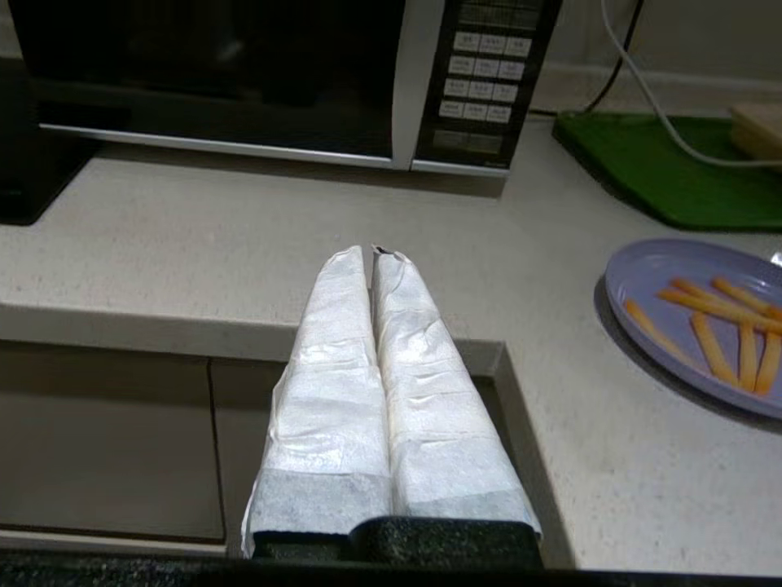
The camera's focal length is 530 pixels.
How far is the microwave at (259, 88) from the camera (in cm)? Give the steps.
Real size ≈ 46.3 cm
Opposite edges: (32, 88), (533, 88)
Apparent size = 533 − 32 = 501 px
Depth = focal length × real size ÷ apparent size = 530 × 46.3 ÷ 501 = 49.0 cm
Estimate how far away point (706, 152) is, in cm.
65.3
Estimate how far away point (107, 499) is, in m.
0.552
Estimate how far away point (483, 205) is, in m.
0.520
